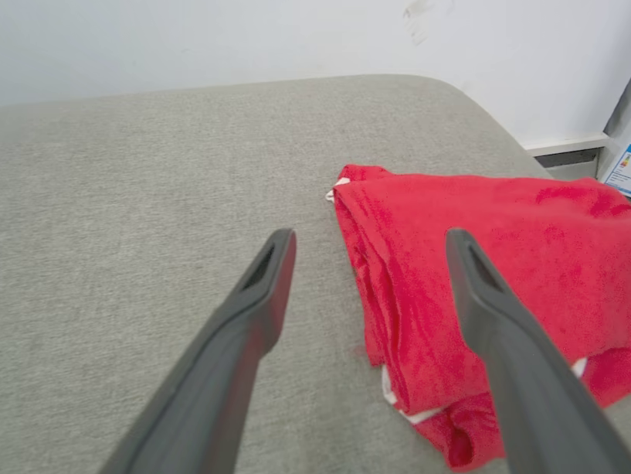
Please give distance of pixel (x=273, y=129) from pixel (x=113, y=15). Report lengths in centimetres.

Just about 34.3 cm.

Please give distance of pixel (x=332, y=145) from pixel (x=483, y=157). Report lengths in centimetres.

Just about 13.0 cm.

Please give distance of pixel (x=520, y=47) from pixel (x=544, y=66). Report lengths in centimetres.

Just about 7.8 cm.

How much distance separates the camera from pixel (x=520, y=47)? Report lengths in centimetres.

Its depth is about 60.6 cm.

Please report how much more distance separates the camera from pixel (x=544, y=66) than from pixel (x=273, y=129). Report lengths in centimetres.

Something like 31.1 cm.

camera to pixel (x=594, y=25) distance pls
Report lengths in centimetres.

It's roughly 59.5 cm from the lens.

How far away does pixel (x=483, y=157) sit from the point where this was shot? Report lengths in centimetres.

Estimated at 30.7 cm.

